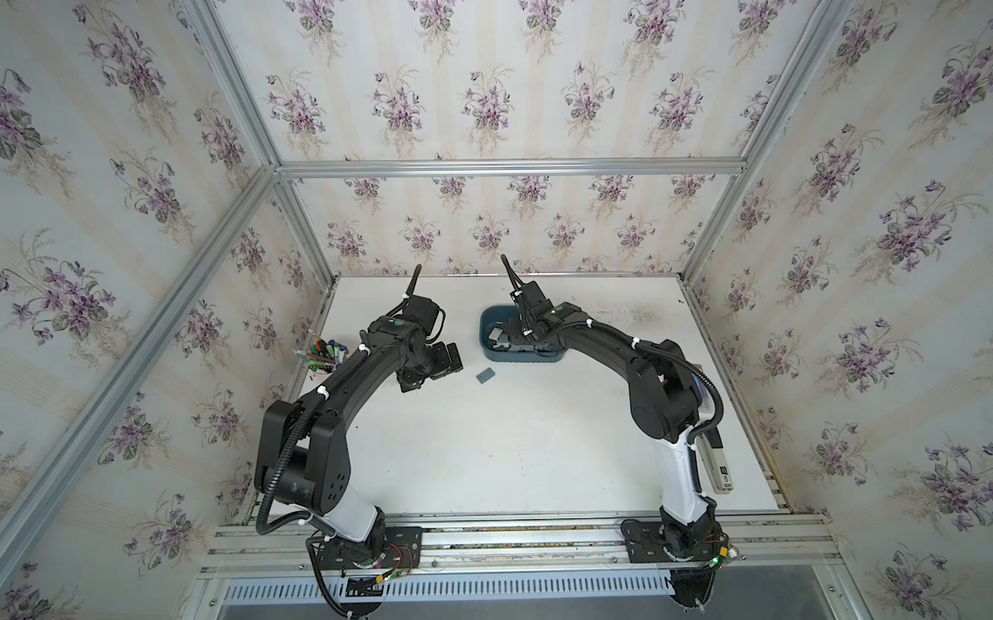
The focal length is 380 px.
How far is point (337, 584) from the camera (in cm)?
70.5
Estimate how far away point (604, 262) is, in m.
1.24
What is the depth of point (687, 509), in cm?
62.3
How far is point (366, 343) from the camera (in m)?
0.58
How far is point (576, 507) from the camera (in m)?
0.79
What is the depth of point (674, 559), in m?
0.72
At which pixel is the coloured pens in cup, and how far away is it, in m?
(320, 357), 0.887 m
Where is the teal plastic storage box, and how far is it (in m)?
(495, 346), 1.028 m
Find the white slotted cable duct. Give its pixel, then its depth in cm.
(244, 592), 69.4 cm
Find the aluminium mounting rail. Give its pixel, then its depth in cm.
(527, 544), 75.4 cm
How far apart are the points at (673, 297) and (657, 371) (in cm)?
72.5
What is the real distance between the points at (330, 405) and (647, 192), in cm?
97.5
